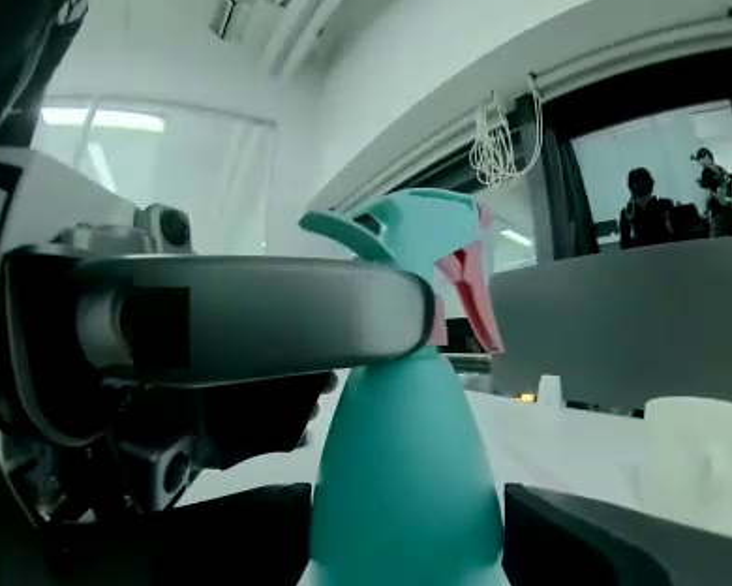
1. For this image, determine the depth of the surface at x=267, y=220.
About 1782 mm.
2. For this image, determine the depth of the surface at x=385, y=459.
About 62 mm.
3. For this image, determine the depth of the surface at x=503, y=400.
About 468 mm.
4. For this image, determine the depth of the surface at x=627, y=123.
About 730 mm.
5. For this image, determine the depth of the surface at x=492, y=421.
About 360 mm.
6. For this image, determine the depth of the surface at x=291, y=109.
About 1907 mm.
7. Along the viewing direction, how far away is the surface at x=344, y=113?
About 1584 mm.
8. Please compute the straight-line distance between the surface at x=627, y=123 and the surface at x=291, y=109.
About 1953 mm.
